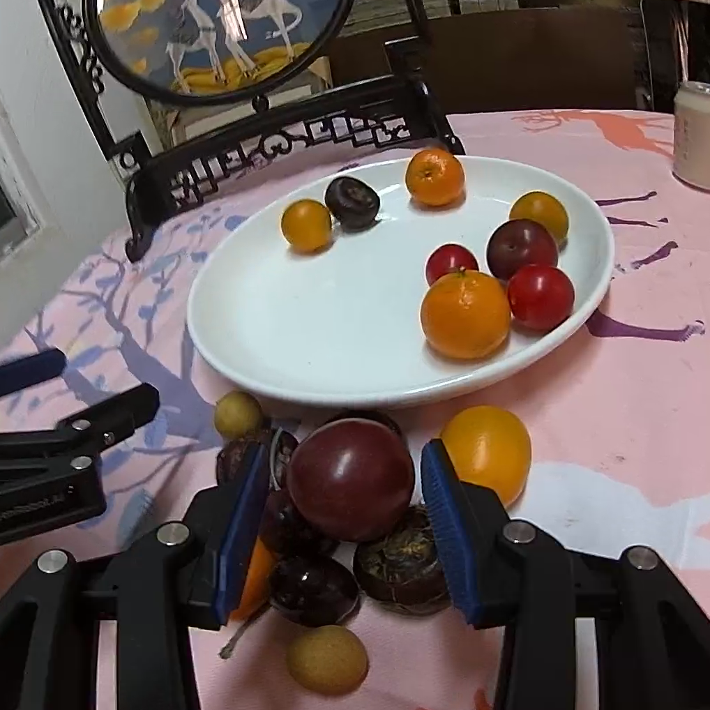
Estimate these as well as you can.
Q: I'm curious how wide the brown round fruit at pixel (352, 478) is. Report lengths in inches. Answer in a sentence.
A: The brown round fruit at pixel (352, 478) measures 1.5in across.
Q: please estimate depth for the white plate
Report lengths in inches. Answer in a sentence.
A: Measured from the camera, the white plate is 9.6in away.
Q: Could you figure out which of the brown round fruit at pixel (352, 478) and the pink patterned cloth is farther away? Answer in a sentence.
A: As for the brown round fruit at pixel (352, 478) and the pink patterned cloth, the farther away is the pink patterned cloth.
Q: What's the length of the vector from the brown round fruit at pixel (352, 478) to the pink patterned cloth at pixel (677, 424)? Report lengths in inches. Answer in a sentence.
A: The Euclidean distance from the brown round fruit at pixel (352, 478) to the pink patterned cloth at pixel (677, 424) measures 5.5in.
